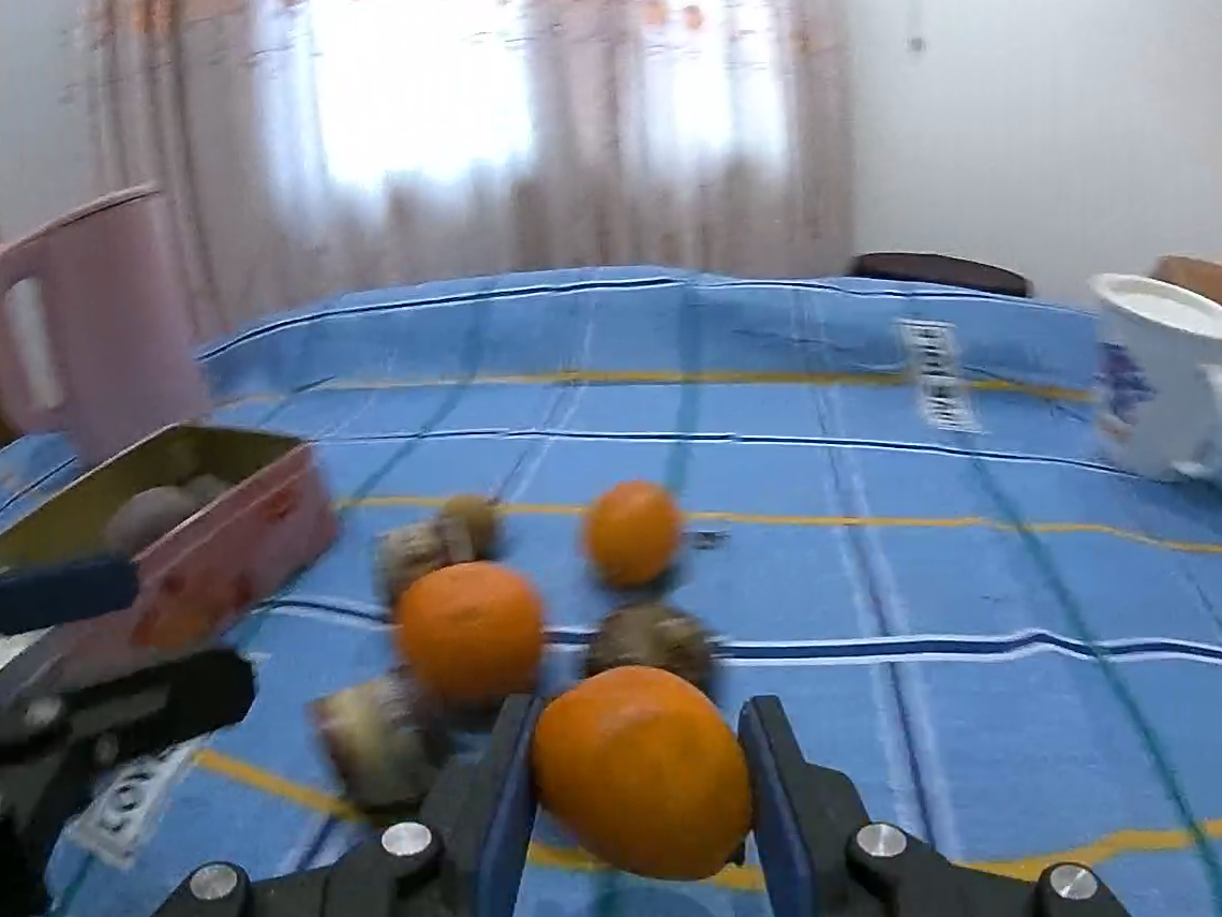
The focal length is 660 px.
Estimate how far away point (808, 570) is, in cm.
23.4
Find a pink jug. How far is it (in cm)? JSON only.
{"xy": [90, 368], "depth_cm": 37.1}
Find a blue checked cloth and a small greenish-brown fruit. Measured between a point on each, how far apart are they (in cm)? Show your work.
Blue checked cloth: at (1025, 722), depth ≈ 15.9 cm
Small greenish-brown fruit: at (643, 635), depth ≈ 18.1 cm
Gap across the image ≈ 11.1 cm
Depth gap = 18.1 − 15.9 = 2.2 cm
Straight-line distance = √(gap across the image² + depth gap²) = √(11.1² + 2.2²) = 11.3 cm
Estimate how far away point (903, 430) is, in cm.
33.6
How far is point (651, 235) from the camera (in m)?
1.58
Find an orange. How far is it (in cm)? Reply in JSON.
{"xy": [638, 766], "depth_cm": 9.6}
